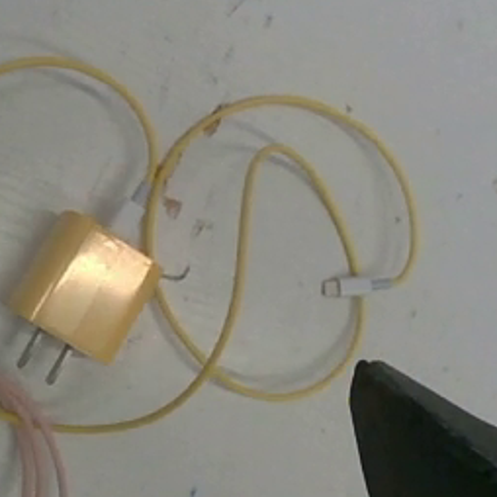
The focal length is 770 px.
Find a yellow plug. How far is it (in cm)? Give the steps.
Location: (87, 284)
Endpoints: (26, 274), (127, 334)
Span in pixels = sqrt((127 - 26)^2 + (334 - 274)^2) = 117 px
Physical span ≈ 4.2 cm
Distance = focal length * physical span / span in pixels = 770 * 4.2 / 117 = 27.6 cm
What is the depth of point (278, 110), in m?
0.330
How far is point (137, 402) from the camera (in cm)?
30.4
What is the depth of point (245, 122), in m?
0.323
